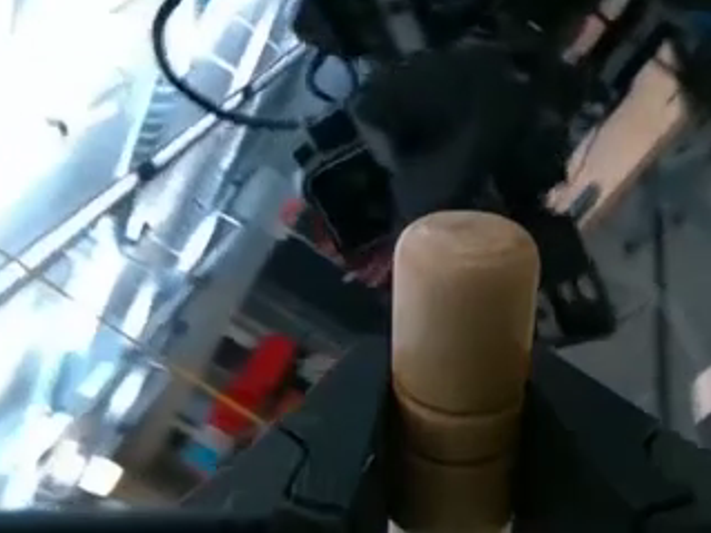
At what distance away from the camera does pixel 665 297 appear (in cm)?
315.1

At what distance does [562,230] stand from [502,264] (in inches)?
7.86

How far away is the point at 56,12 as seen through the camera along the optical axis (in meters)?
3.668

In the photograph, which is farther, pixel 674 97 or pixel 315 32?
pixel 674 97

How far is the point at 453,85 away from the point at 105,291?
16.319ft

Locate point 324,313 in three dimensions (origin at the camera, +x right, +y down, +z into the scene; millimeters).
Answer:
(-232, 355, 5564)

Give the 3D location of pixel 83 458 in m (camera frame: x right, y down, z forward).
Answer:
(-1.773, 1.251, 4.801)

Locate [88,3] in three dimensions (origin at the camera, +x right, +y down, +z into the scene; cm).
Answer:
(-141.5, -139.7, 383.3)

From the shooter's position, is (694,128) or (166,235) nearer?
(694,128)

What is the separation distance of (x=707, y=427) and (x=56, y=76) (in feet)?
12.636

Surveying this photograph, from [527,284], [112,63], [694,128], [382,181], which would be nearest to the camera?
[527,284]

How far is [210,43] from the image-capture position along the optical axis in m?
4.635

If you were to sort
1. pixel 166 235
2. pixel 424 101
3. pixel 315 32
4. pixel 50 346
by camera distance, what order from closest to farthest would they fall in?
pixel 424 101 < pixel 315 32 < pixel 50 346 < pixel 166 235

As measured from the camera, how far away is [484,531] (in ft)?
0.304

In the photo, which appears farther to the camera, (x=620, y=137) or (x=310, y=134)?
(x=620, y=137)

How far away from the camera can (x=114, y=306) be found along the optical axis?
495.9 cm

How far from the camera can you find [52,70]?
382.4 cm

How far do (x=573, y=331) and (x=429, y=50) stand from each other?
0.133 metres

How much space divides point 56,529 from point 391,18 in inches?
10.09

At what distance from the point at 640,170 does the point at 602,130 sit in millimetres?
578

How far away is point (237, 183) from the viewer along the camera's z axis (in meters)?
5.202

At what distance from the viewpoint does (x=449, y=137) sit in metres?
0.251

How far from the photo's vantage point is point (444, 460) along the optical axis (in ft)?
0.286
